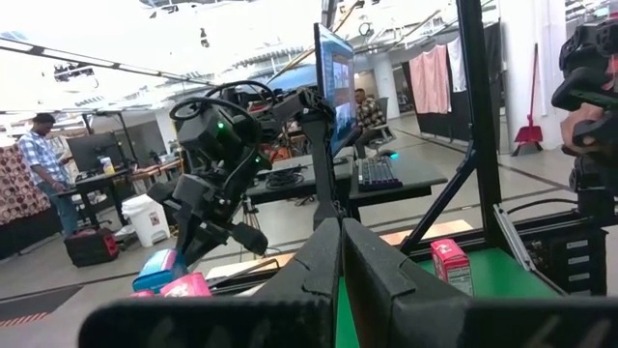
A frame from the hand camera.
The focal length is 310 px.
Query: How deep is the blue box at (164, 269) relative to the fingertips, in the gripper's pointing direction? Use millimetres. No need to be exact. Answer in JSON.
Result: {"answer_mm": 204}
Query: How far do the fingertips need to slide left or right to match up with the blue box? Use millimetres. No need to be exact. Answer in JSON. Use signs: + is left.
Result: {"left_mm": 181}
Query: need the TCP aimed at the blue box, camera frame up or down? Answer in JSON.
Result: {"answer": "down"}
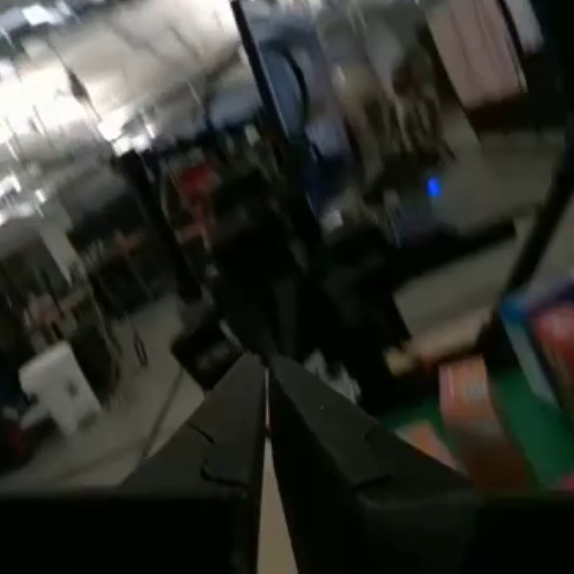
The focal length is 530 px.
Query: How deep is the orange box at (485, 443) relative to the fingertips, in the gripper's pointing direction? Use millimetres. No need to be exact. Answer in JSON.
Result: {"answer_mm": 267}
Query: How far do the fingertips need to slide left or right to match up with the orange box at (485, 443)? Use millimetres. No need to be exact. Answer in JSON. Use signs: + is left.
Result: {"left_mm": -210}
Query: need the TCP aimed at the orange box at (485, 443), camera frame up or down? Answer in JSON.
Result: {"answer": "down"}
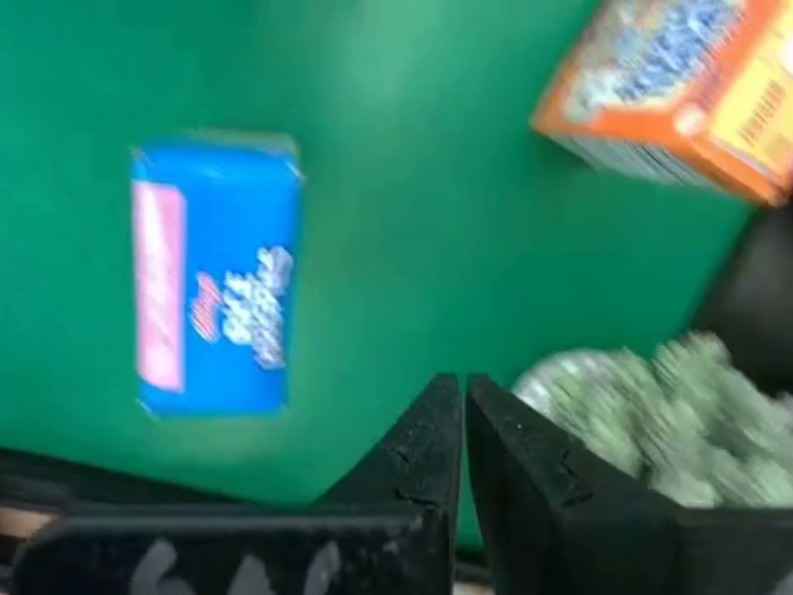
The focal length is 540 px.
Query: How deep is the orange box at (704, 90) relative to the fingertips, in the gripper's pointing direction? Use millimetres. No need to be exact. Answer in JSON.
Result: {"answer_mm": 78}
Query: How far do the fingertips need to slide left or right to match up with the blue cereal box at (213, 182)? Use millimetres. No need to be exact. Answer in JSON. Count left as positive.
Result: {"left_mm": 58}
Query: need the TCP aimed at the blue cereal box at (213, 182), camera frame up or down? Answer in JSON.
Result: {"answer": "up"}
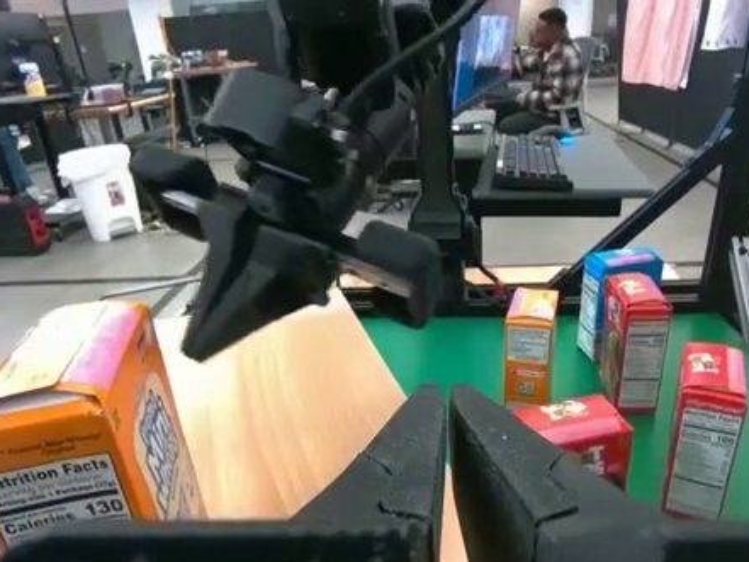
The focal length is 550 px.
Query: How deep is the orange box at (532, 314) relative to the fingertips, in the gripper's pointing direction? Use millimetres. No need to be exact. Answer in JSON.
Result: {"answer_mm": 365}
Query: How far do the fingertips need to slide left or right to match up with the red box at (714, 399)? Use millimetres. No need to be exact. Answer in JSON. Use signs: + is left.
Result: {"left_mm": -208}
